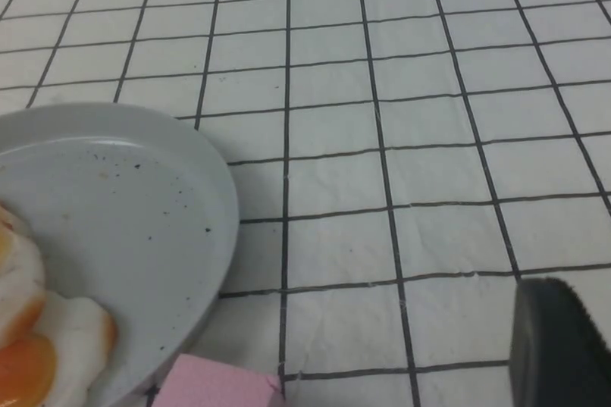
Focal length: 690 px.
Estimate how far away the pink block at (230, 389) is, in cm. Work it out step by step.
Actual span ≈ 3.7 cm
Endpoints: (160, 389), (279, 389)
Apparent span = 279 - 160 = 119 px
Depth = focal length * actual span / apparent span = 690 * 3.7 / 119 = 21.5 cm
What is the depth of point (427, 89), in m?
0.37
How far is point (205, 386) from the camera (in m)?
0.21
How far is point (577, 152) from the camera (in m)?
0.33
